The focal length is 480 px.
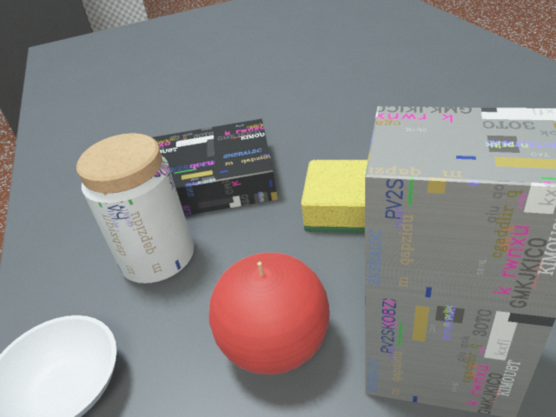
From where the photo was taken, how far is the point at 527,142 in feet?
0.683

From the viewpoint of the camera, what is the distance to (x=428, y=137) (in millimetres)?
220

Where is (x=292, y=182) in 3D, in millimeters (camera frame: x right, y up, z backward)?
(15, 27, -504)

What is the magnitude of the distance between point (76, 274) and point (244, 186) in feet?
0.567

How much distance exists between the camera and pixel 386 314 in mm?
260

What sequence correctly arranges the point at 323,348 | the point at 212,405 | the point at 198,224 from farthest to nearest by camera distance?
the point at 198,224
the point at 323,348
the point at 212,405

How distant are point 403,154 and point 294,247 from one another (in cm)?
23.0

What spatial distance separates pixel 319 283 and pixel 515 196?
155mm

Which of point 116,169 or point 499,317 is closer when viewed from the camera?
point 499,317

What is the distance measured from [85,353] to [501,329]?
11.28 inches

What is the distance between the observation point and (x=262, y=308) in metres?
0.294

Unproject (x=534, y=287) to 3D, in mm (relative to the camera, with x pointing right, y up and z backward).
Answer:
(118, -36, -222)

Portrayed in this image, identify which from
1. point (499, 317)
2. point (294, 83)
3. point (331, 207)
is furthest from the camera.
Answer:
point (294, 83)

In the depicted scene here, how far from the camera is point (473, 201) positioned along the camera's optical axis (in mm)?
199

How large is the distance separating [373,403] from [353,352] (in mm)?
40

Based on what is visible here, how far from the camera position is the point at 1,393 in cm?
33.1

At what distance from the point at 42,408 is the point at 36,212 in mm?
247

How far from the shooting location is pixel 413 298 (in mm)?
246

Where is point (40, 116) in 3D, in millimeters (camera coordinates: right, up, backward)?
(-342, 132, -695)

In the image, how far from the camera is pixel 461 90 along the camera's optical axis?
2.003 feet

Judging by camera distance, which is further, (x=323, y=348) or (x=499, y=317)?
(x=323, y=348)

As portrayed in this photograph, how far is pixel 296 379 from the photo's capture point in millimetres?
333

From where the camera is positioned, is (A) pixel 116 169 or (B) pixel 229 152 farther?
(B) pixel 229 152
